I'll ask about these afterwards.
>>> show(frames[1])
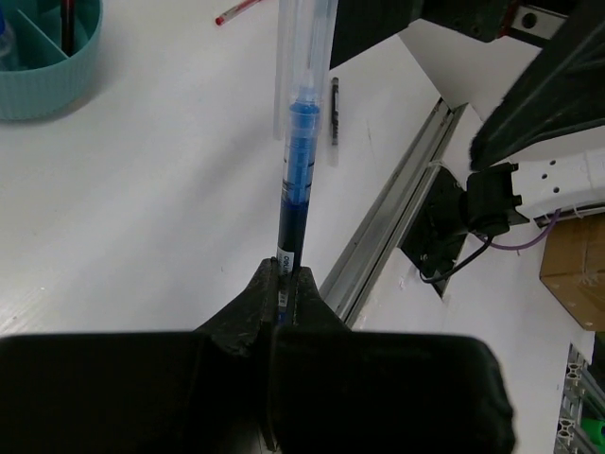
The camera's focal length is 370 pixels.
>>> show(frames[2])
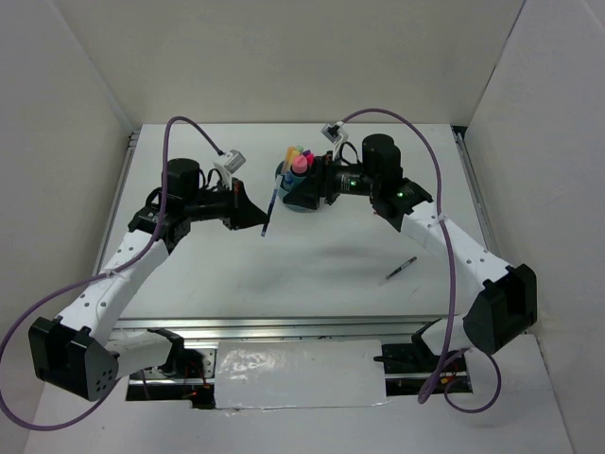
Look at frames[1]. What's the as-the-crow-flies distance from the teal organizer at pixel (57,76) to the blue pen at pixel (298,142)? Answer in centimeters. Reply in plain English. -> Straight-line distance, the teal organizer at pixel (57,76) to the blue pen at pixel (298,142): 26.0 cm.
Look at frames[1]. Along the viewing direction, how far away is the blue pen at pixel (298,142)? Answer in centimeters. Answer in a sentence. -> The camera is separated from the blue pen at pixel (298,142) by 10.9 cm.
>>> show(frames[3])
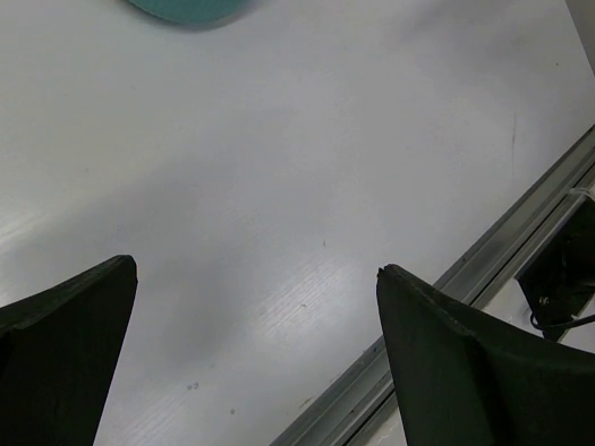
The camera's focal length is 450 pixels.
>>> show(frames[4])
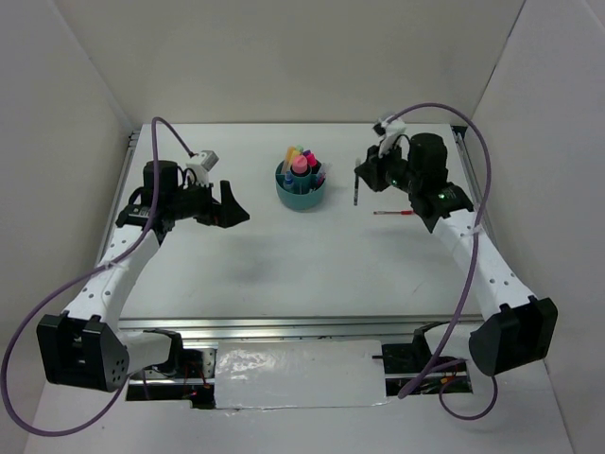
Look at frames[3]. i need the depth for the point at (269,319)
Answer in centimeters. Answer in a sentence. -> From the lens, the point at (269,319) is about 37.5 cm away.
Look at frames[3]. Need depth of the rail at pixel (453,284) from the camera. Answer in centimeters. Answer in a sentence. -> Seen from the camera, the rail at pixel (453,284) lies at a depth of 49.4 cm.
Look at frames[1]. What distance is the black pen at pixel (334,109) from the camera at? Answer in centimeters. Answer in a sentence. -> The scene depth at the black pen at pixel (334,109) is 53.5 cm.
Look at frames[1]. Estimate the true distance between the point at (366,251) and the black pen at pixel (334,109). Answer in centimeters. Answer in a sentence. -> As the crow flies, the point at (366,251) to the black pen at pixel (334,109) is 20.9 cm.
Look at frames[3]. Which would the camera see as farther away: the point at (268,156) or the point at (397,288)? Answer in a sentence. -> For the point at (268,156) versus the point at (397,288), the deeper object is the point at (268,156).
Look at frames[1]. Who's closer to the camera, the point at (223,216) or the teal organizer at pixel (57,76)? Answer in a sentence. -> Measured from the camera, the closer of the point at (223,216) and the teal organizer at pixel (57,76) is the teal organizer at pixel (57,76).
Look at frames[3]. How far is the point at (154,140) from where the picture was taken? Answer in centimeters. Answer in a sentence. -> Seen from the camera, the point at (154,140) lies at a depth of 33.5 cm.
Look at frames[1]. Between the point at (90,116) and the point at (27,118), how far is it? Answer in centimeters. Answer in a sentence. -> The straight-line distance between the point at (27,118) and the point at (90,116) is 5.0 cm.
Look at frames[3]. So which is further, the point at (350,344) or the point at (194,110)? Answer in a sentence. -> From the camera's viewpoint, the farther of the point at (350,344) and the point at (194,110) is the point at (350,344).
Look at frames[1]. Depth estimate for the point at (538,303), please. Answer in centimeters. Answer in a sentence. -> The distance between the lens and the point at (538,303) is 74.1 cm.
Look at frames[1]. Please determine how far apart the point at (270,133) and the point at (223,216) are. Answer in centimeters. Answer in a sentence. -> The segment joining the point at (270,133) and the point at (223,216) has a length of 13.2 cm.
